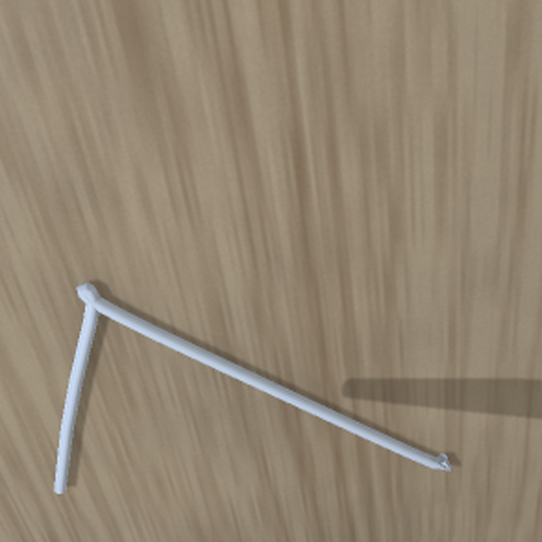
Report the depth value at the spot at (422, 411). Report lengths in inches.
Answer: Roughly 8.2in.
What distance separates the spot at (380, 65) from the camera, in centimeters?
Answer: 16.1cm from the camera.
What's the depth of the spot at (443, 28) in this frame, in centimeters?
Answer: The camera is 15.9cm from the spot at (443, 28).
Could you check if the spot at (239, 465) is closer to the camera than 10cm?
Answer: no
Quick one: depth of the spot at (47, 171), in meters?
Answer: Roughly 0.164m from the viewpoint.
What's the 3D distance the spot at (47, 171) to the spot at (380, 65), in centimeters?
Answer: They're about 7.5cm apart.
